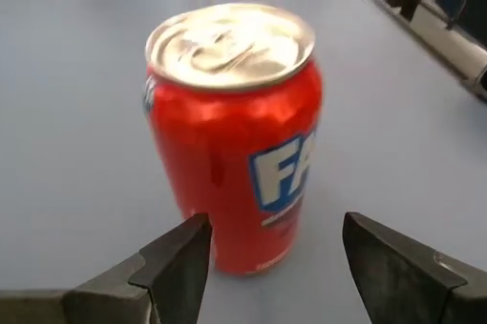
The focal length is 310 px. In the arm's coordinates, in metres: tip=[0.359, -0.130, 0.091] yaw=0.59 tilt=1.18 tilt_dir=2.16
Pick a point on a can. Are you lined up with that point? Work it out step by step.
Can: at (233, 91)
Where the gripper would land if lowered vertically: (268, 316)
Gap right in the image ≈ -0.015 m
Gap up in the image ≈ 0.012 m
Image right, in the arm's axes = (cos(yaw), sin(yaw)) = (cos(0.59), sin(0.59)) = (0.831, 0.556)
Image up, in the arm's axes = (-sin(yaw), cos(yaw)) = (-0.556, 0.831)
Move = gap right · image right + gap up · image up = -0.015 · (0.831, 0.556) + 0.012 · (-0.556, 0.831) = (-0.019, 0.002) m
Goal = tip + move = (0.359, -0.130) + (-0.019, 0.002) = (0.340, -0.128) m
Length of the move = √((-0.019)² + 0.002²) = 0.019 m
Lined up (within 0.02 m)? 0.019 < 0.02, so yes
